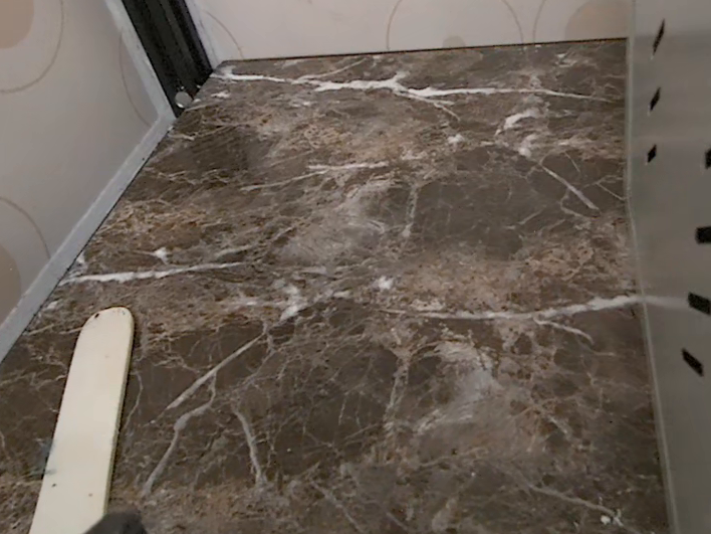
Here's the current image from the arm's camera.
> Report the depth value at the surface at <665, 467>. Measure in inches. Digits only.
8.7
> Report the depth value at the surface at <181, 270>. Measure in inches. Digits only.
14.3
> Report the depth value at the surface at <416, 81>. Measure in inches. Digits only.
17.0
